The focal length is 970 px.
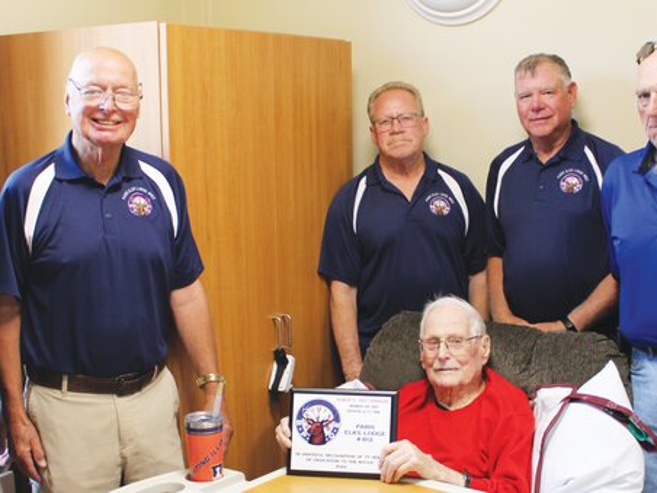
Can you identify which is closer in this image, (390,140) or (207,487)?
(207,487)

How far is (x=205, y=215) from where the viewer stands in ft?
9.60

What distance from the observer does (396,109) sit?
3169 millimetres

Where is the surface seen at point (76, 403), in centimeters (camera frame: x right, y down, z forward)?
(-65, 41, 254)

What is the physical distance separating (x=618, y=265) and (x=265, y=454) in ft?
4.33

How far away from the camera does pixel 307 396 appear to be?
2268mm

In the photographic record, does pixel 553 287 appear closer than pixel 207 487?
No

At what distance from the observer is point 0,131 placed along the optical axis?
10.2 ft

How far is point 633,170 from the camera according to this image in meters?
2.63

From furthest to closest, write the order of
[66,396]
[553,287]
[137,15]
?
[137,15] > [553,287] > [66,396]

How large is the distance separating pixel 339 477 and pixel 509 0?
194 cm

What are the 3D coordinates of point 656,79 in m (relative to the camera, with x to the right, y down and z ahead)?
(0.84, -0.43, 2.48)

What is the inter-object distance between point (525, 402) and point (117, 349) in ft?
3.46

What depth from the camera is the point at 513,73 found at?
3.42 metres

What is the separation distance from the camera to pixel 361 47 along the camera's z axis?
3.79 m

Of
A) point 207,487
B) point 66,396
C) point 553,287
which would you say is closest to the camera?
point 207,487

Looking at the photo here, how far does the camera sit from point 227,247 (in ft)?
9.87

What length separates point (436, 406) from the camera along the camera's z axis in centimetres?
254

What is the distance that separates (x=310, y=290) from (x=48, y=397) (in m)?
1.05

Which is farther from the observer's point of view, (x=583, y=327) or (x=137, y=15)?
(x=137, y=15)

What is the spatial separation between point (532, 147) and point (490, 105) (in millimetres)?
414

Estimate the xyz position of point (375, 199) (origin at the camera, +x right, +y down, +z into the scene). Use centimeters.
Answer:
(16, -15, 320)

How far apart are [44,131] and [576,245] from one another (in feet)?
5.48
